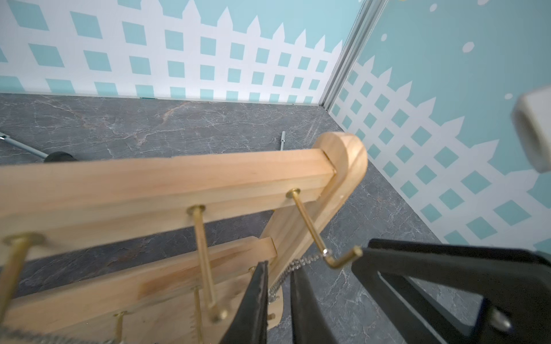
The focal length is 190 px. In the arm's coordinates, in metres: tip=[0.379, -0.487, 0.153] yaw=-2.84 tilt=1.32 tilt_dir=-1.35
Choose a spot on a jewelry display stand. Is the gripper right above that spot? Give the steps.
Jewelry display stand: pixel (167, 178)
Spot straight below the gripper: (278, 275)
Error right in the image ≈ -0.050 m
Error up in the image ≈ 0.005 m
Image right, in the arm's axes = (cos(yaw), sin(yaw)) = (cos(-2.84), sin(-2.84)) = (-0.955, -0.297)
Image up, in the arm's axes = (-sin(yaw), cos(yaw)) = (0.297, -0.955)
Move = error right · image right + error up · image up = -0.050 · (-0.955, -0.297) + 0.005 · (0.297, -0.955) = (0.049, 0.010) m
Target = tip + move = (0.379, -0.487) + (0.049, 0.010) = (0.428, -0.477) m
Length of the move = √(0.049² + 0.010²) = 0.050 m
Lined up (within 0.02 m)? 0.050 ≥ 0.02, so no
